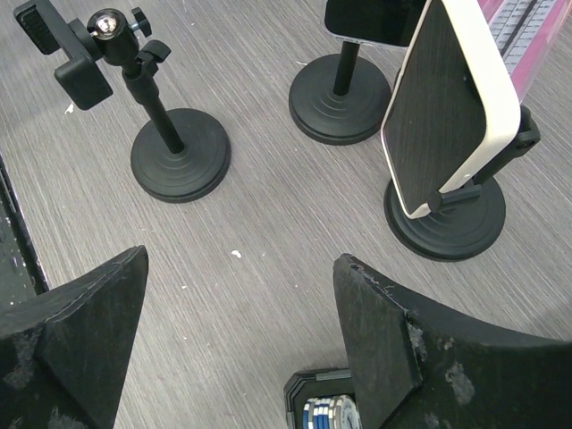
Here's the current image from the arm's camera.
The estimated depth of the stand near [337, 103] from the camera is 418 millimeters.
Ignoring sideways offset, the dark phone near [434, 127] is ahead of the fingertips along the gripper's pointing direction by 80 millimeters.
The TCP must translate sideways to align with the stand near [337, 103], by 101 millimeters right.
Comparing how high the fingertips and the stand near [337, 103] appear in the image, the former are lower.
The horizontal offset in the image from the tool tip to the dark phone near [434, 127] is 100 millimeters right.
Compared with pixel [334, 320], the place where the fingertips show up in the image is higher.
